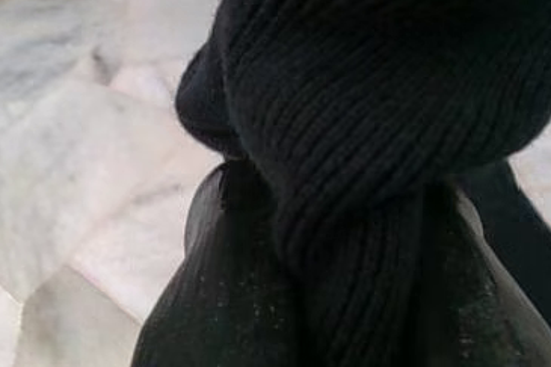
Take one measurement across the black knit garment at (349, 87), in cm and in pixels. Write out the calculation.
Actual size: about 3.1 cm
Endpoints: (217, 15), (486, 162)
Size in the image = sqrt((486 - 217)^2 + (162 - 15)^2) = 307 px
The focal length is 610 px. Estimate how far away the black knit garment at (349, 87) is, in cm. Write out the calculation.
Depth = focal length * actual size / size in the image = 610 * 3.1 / 307 = 6.2 cm
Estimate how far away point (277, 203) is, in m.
0.064
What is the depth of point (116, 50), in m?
1.135
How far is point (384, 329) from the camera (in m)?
0.056
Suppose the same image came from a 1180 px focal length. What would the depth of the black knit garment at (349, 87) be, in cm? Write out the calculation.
Depth = focal length * actual size / size in the image = 1180 * 3.1 / 307 = 11.9 cm
